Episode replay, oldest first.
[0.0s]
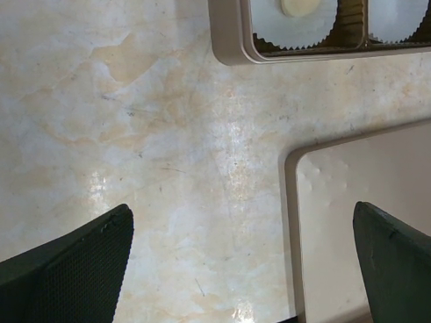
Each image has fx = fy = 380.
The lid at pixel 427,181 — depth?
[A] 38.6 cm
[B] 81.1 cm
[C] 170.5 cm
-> [A]
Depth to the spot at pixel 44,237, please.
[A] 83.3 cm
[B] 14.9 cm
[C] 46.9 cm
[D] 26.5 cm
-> [D]
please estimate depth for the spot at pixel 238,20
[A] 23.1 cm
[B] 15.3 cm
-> [A]
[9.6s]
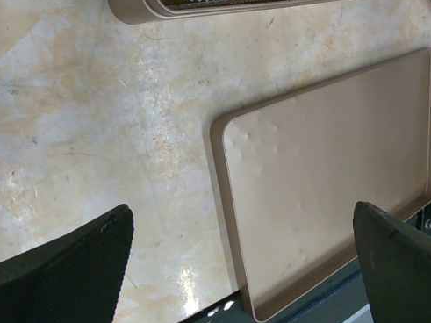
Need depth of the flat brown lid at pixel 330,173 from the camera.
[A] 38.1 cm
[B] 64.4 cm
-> [A]
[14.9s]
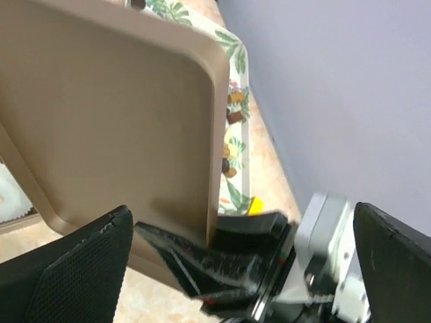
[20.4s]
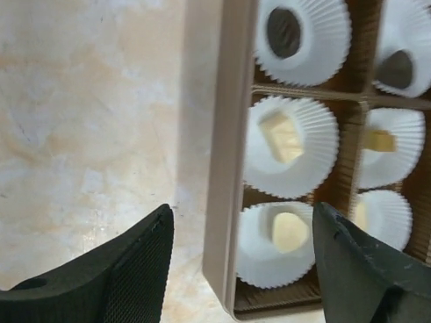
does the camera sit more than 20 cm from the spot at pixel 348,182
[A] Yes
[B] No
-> [A]
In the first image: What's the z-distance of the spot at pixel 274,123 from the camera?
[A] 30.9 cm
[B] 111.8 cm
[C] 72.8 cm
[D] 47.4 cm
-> [A]
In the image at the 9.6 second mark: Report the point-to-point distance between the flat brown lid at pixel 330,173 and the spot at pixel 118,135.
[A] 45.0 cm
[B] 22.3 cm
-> [B]
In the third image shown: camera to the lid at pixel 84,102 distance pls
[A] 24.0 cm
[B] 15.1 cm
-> [A]
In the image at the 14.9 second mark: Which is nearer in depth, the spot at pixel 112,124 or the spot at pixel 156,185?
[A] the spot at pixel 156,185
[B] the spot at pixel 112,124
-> [B]
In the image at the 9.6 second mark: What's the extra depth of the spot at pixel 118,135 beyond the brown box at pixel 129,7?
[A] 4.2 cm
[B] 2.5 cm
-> [A]
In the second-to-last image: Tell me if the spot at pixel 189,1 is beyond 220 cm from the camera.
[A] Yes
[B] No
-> [B]
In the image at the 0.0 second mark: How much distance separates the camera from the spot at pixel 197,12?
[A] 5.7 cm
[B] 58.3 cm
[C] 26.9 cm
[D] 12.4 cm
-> [C]
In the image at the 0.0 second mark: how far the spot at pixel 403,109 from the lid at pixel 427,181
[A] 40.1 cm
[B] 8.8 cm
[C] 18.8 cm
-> [B]
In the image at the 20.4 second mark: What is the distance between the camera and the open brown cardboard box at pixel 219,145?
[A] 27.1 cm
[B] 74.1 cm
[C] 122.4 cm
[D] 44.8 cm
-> [A]
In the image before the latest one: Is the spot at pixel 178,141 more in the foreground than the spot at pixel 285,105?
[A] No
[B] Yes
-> [B]
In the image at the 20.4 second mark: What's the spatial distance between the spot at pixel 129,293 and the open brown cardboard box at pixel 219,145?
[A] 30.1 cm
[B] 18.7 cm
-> [B]
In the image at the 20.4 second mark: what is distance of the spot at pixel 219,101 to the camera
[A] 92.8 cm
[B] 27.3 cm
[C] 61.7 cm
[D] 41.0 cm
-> [B]
